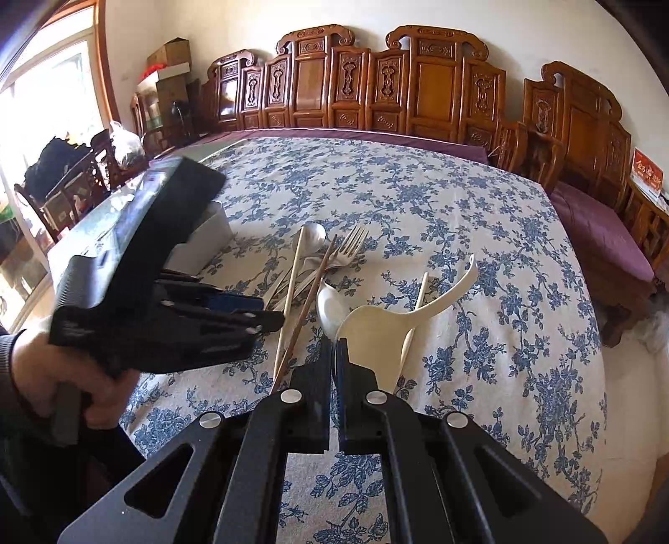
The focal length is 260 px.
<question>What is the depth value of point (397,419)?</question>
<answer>66 millimetres</answer>
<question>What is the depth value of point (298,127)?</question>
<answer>1360 millimetres</answer>
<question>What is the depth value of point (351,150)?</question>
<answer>602 millimetres</answer>
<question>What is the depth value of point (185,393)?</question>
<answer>199 millimetres</answer>
